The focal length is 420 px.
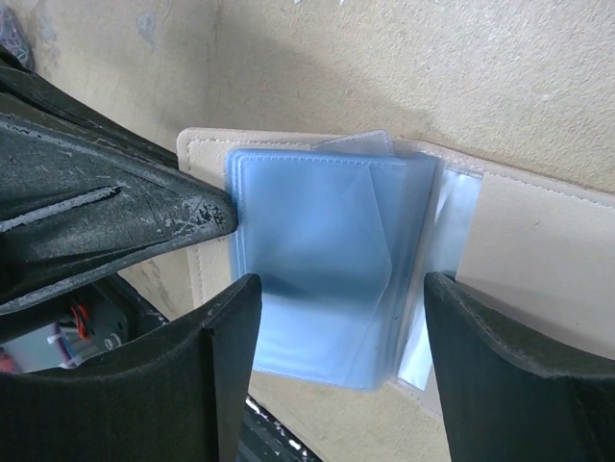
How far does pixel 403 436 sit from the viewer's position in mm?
185

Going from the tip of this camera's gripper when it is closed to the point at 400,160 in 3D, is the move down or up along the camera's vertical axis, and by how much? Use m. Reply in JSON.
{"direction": "up", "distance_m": 0.039}

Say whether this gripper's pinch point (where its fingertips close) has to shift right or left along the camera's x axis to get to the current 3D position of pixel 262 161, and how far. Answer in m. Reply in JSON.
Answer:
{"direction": "left", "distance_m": 0.026}

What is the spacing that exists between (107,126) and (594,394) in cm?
14.1

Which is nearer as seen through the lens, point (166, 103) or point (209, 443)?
point (209, 443)

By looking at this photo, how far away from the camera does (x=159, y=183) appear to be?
0.128 meters

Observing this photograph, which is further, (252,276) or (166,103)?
(166,103)

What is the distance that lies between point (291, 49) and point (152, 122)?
0.353 feet

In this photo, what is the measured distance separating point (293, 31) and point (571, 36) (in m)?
0.095

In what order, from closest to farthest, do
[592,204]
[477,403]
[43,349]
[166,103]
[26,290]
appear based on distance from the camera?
1. [477,403]
2. [592,204]
3. [26,290]
4. [166,103]
5. [43,349]

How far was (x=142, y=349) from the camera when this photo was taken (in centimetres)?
8.4

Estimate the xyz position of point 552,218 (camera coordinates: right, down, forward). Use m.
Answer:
(0.073, -0.004, 0.117)

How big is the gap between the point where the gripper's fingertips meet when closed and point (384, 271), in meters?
0.017

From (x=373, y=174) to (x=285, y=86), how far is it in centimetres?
6.4

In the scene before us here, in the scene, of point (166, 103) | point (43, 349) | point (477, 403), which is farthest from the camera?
point (43, 349)

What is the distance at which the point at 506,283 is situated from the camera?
0.132 metres

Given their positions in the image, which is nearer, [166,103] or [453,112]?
[453,112]

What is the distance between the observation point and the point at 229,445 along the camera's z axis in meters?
0.109

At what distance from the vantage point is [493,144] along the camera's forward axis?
0.123 m

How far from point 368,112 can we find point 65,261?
111 millimetres

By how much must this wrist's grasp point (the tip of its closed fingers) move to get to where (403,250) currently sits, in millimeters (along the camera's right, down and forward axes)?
(20, -11, -10)

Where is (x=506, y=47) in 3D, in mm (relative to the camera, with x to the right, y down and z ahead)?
(56, -51, 113)

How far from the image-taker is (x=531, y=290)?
12.7cm

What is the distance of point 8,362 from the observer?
0.586 m

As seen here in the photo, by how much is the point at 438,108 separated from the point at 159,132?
0.158 meters

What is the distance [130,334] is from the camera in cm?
31.5

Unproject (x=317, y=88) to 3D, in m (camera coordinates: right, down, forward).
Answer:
(0.004, -0.054, 0.158)
